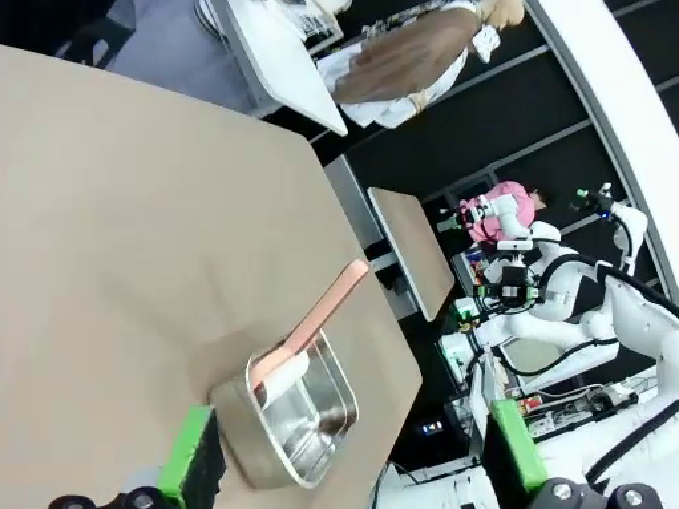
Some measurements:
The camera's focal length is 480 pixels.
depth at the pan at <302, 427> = 1.7 ft
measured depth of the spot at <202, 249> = 1.7 ft
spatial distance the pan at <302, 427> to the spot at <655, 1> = 16.5 ft
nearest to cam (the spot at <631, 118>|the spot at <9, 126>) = The spot at <9, 126>
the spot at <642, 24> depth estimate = 11.7 ft
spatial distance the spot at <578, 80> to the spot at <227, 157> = 14.2 ft
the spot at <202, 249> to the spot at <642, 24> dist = 15.8 ft
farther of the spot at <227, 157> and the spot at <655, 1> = The spot at <655, 1>
